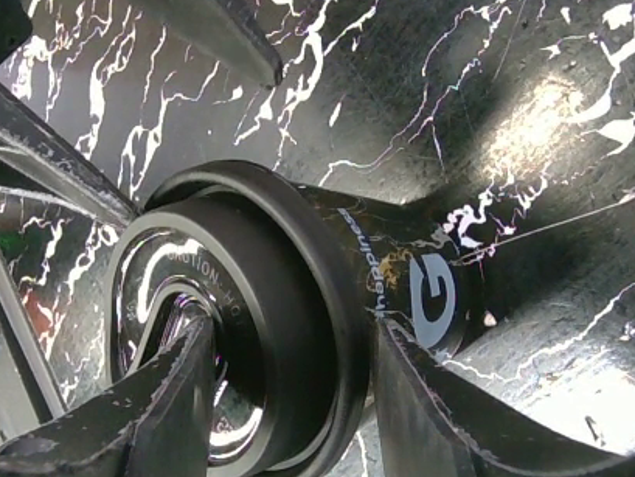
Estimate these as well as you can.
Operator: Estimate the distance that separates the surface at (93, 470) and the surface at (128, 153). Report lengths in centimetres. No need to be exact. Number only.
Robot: 31
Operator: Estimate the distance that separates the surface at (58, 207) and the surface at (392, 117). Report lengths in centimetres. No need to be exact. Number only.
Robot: 26
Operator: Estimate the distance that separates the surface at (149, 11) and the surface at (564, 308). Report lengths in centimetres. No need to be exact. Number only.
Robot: 17
